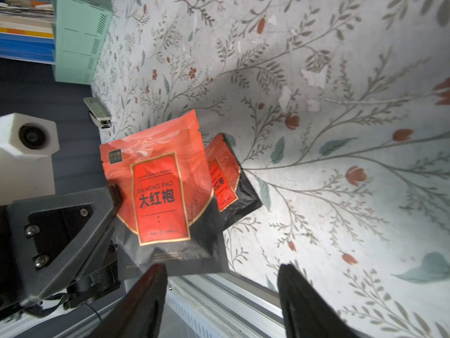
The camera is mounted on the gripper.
For the arm to point straight at the bag at 169,221, its up/down shift in the gripper's own frame is 0.3 in up.
To line up with the bag at 169,221, the gripper must shift left.
The axial distance from the jaws to the bag at 169,221 is 1.1 in.
